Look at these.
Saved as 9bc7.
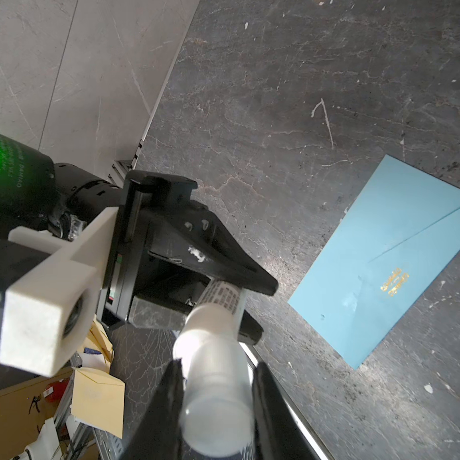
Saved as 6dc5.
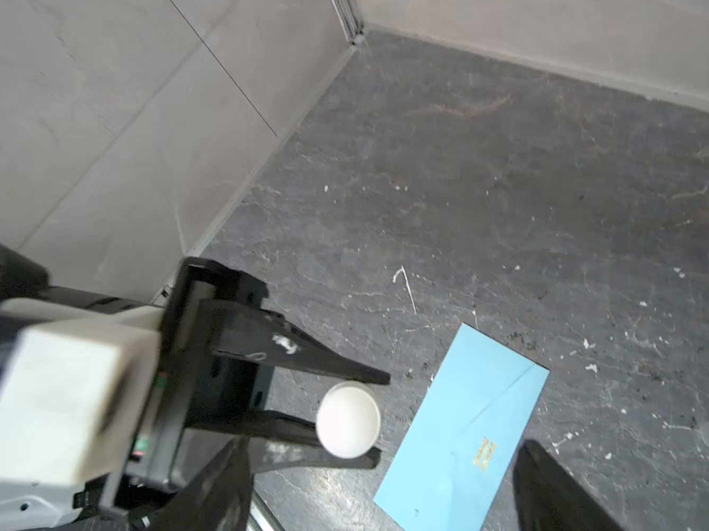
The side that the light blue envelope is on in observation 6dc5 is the right.
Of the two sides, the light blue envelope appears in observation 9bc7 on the right.
